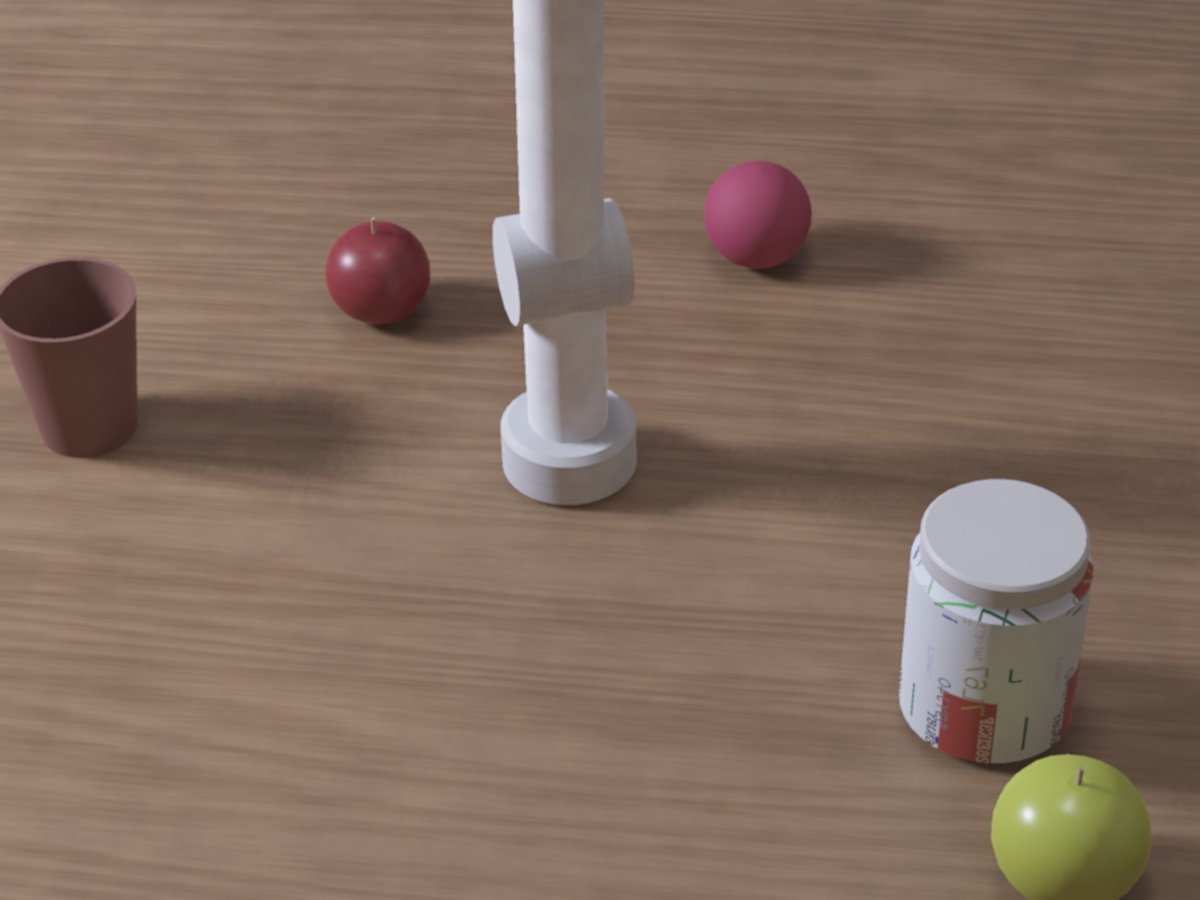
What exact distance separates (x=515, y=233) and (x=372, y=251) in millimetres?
208

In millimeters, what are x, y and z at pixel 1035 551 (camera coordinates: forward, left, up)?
(1156, -204, -48)

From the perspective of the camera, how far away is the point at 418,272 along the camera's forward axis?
1.473 meters

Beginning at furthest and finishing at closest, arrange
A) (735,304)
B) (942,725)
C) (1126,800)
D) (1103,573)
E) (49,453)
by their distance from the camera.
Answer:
(735,304) > (49,453) > (1103,573) > (942,725) > (1126,800)

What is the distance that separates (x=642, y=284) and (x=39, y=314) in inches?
14.46

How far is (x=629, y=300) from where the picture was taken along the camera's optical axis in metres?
1.300

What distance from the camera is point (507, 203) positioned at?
1597 mm

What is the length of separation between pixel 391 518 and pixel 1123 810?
1.478 ft

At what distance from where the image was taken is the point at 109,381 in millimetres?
1375

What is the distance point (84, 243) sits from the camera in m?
1.571

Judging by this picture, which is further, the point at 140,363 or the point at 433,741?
the point at 140,363

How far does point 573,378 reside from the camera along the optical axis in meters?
1.327

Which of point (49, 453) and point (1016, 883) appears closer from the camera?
point (1016, 883)

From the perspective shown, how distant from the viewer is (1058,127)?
5.429ft

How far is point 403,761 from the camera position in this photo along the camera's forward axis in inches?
48.16

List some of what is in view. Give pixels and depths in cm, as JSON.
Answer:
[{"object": "cup", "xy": [80, 370], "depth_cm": 135.8}]

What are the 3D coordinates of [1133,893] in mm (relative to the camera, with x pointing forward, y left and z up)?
(1151, -249, -207)

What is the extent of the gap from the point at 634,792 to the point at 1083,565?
0.244 metres
